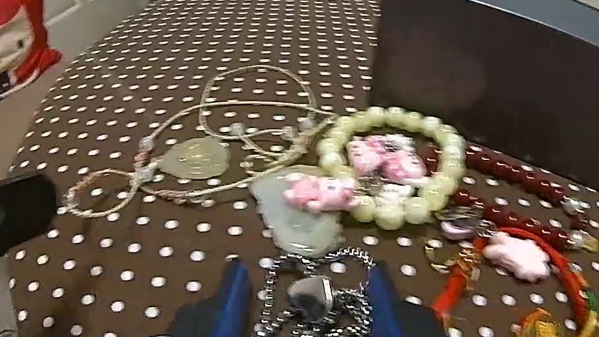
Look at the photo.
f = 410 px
[request] Whats the length of the round jade pendant @ (197, 159)
Give it in cm. A rough figure will do.
[reply] 3 cm
[request] What distance is the dark open box @ (519, 83) from the camera at? Give it in cm. A rough figure will do.
[reply] 16 cm
[request] Measure how far the dark open box @ (519, 83) and the round jade pendant @ (197, 159) are from each other. Give it in cm. A rough figure will do.
[reply] 14 cm
[request] camera to the brown dotted tablecloth @ (148, 269) distance pls
Give it in cm. A rough figure will do.
[reply] 13 cm
